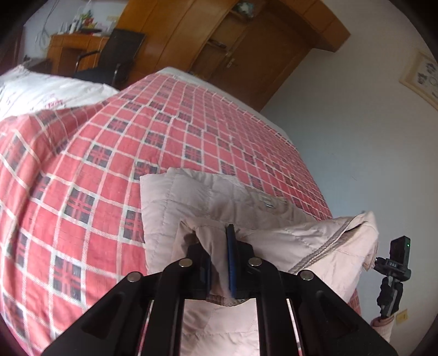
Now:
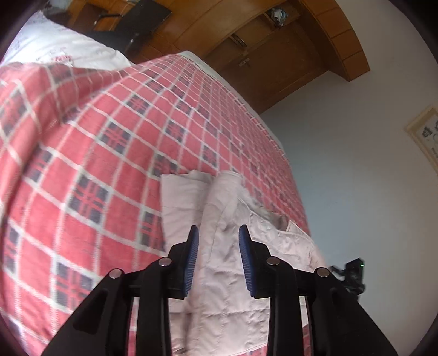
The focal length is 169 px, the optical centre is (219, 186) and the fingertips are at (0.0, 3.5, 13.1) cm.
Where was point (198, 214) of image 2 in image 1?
[171, 203]
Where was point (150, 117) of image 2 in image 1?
[129, 133]
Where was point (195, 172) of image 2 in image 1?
[171, 168]
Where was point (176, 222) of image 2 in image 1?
[150, 213]
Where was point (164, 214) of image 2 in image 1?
[142, 208]
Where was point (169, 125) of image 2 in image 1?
[149, 135]
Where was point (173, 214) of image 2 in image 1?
[148, 207]
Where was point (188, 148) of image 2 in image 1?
[169, 151]
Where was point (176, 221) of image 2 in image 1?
[150, 212]
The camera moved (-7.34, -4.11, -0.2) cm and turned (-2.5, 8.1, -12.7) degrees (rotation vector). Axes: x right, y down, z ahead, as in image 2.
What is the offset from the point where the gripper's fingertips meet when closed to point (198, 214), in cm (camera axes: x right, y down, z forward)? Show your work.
In image 1: (171, 203)
Lens distortion: small
Without the rotation = (171, 203) rotated by (2.5, -8.1, 12.7) degrees = (142, 182)
Disparity in x = 142 - 198 = -56 px
Pixels from centre = 142 - 219 = -77 px
Depth = (focal length · move right - pixels from centre · move ahead) / disparity = (169 · (-7.34) - (-77) · (-0.2)) / (-56) = (-1240.46 - 15.4) / (-56) = -1255.86 / (-56) = 22.4 cm
Right of the camera = (x - centre x) · depth / focal length = (198 - 219) · 22.4 / 169 = -2.8 cm
Down from the camera = (y - centre y) · depth / focal length = (214 - 186) · 22.4 / 169 = 3.7 cm
From the fingertips = (right, down, depth) - fingertips = (-2.8, 3.7, 22.4) - (0.0, 3.5, 13.1) = (-2.8, 0.2, 9.3) cm
Would closing now pinch that exact spot? no
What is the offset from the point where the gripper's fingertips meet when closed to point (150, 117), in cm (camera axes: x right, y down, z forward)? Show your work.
In image 1: (129, 133)
Lens distortion: too large to triangulate
Depth ≈ 28.3 cm
Right of the camera ≈ -13.1 cm
Down from the camera ≈ -13.1 cm
From the fingertips = (right, down, depth) - fingertips = (-13.1, -13.1, 28.3) - (0.0, 3.5, 13.1) = (-13.1, -16.6, 15.2) cm
Would closing now pinch that exact spot? no
